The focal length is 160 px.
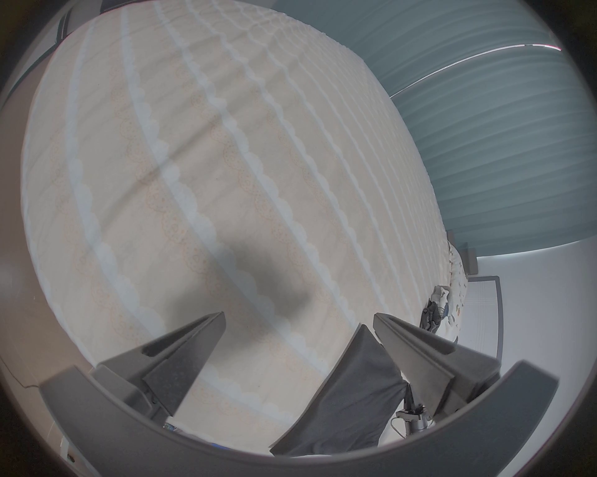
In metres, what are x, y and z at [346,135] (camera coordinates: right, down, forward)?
(0.093, -0.196, 0.267)

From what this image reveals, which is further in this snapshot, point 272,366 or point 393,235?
point 393,235

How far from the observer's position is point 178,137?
0.108m

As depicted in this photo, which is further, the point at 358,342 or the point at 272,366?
the point at 358,342

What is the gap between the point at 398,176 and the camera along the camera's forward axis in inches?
16.00

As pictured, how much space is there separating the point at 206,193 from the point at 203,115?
8.7cm

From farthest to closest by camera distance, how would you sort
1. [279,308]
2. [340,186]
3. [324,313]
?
[340,186] → [324,313] → [279,308]

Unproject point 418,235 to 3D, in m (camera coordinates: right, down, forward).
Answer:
(0.389, -0.010, 0.446)

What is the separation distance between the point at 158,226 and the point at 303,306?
15.2 cm

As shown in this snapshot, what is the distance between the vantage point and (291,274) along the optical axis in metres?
0.160

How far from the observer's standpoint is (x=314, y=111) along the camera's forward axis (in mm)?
222

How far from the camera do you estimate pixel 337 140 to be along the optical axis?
24.4 cm

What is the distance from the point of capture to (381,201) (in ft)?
0.991

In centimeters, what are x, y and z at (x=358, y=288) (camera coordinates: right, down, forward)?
(8.8, 7.3, 22.2)

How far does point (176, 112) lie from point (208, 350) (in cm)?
19.7

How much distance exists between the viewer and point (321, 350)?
0.169m

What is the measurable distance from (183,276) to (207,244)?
0.102ft

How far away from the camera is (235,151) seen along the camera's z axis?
0.460ft

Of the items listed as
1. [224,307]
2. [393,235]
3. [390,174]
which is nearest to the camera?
[224,307]

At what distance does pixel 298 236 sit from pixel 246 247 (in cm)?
5.9

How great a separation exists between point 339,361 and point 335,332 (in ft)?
0.163

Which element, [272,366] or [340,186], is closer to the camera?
[272,366]

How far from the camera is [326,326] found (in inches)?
6.99
